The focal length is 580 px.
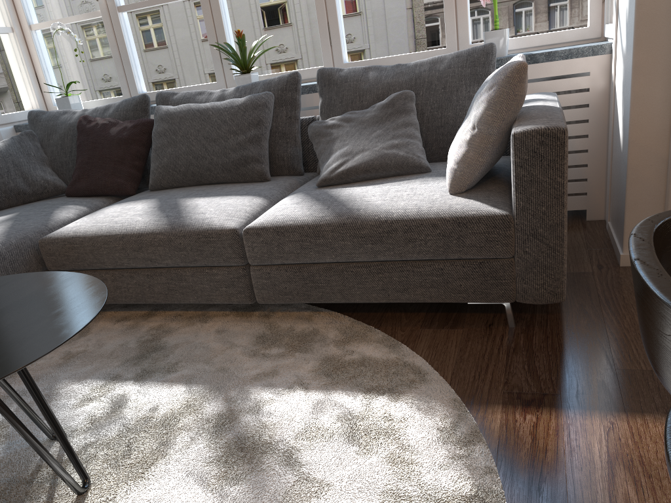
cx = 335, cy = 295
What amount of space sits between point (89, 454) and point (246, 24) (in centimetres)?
6179

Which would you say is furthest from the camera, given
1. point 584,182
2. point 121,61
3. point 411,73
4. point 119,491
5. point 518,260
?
point 121,61

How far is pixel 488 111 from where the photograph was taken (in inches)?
73.9

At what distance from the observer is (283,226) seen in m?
2.06

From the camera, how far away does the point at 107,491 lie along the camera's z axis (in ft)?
4.73

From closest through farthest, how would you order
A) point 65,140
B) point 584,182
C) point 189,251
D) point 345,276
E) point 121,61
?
point 345,276 < point 189,251 < point 584,182 < point 65,140 < point 121,61

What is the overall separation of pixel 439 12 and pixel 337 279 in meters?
56.9

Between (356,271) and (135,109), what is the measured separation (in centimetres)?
178

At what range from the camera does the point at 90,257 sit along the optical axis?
236 cm

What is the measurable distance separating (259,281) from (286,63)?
59.7 m

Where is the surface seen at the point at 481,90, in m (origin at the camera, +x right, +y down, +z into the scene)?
(0.50, -0.70, 1.98)

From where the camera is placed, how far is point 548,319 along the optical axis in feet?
6.48

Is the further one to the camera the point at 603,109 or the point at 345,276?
the point at 603,109

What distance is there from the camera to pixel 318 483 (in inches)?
53.5

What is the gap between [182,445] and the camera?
158 centimetres

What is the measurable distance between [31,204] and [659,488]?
300cm

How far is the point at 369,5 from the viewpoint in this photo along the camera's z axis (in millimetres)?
52979

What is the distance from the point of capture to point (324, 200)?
2.18 m

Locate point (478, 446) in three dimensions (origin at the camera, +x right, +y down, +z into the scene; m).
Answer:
(0.35, 0.37, 1.40)

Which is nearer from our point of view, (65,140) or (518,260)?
(518,260)

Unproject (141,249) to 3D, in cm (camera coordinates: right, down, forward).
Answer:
(-76, -18, 226)

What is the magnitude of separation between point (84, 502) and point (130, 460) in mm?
162

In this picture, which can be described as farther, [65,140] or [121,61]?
[121,61]
